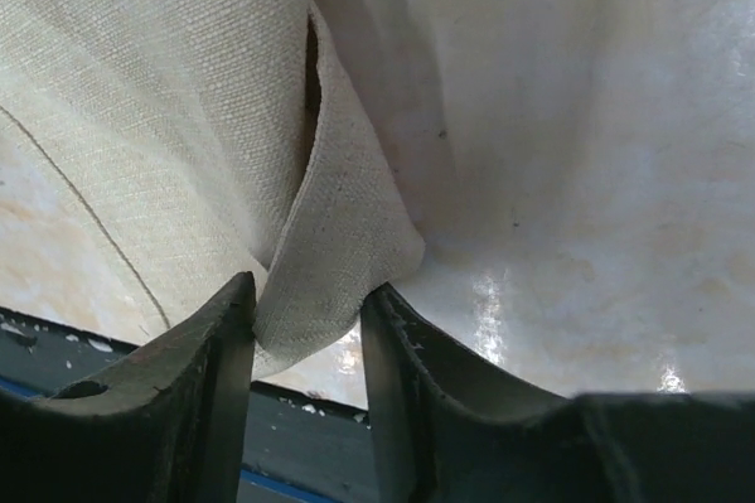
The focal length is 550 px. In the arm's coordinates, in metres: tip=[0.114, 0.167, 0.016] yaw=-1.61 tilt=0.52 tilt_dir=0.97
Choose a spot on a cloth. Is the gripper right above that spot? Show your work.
Cloth: pixel (112, 11)
Spot straight below the gripper: (308, 279)
Error right in the image ≈ -0.047 m
Error up in the image ≈ 0.067 m
Image right, in the arm's axes = (cos(yaw), sin(yaw)) = (cos(-1.61), sin(-1.61)) = (-0.039, -0.999)
Image up, in the arm's axes = (-sin(yaw), cos(yaw)) = (0.999, -0.039)
Move = error right × image right + error up × image up = -0.047 × (-0.039, -0.999) + 0.067 × (0.999, -0.039) = (0.069, 0.044) m
Target = tip + move = (0.114, 0.167) + (0.069, 0.044) = (0.183, 0.211) m
Distance to move = √(0.069² + 0.044²) = 0.082 m
Lined up (within 0.02 m)? 0.082 ≥ 0.02, so no
